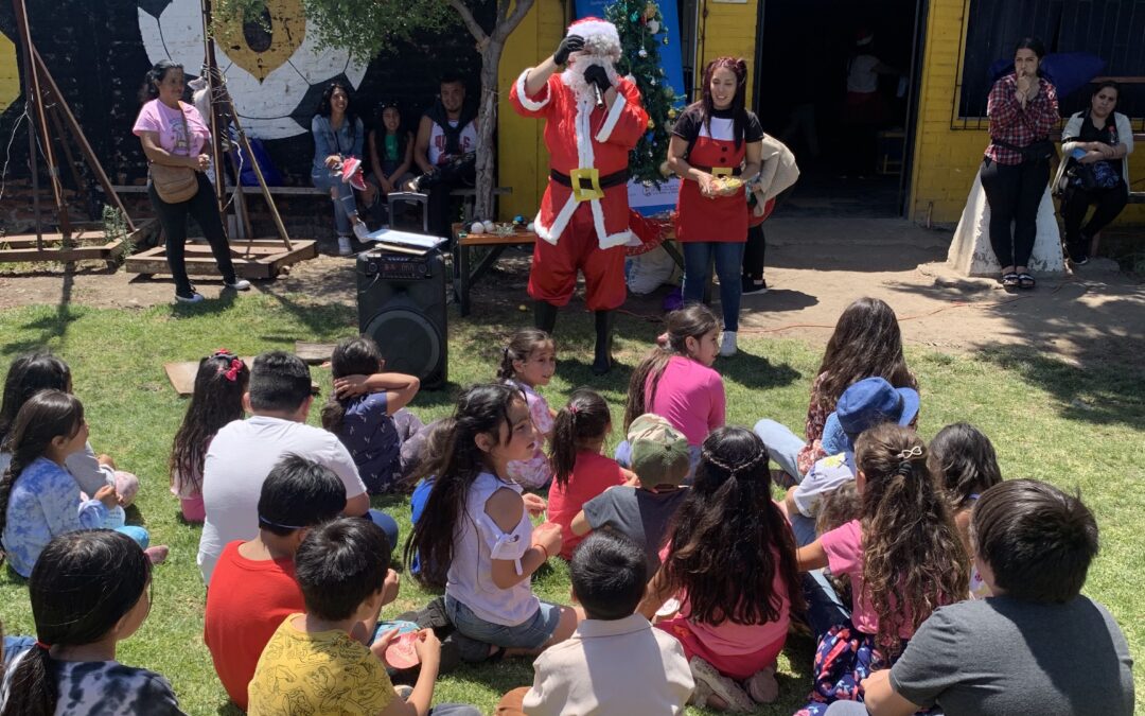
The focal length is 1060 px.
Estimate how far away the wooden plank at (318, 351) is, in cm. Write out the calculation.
Opposite edges: (294, 352), (332, 354)
True span ≈ 23.8 cm
Apparent span = √((332 - 294)² + (354 - 352)²) = 38 px
Depth = focal length × true span / apparent span = 1060 × 23.8 / 38 = 663.9 cm
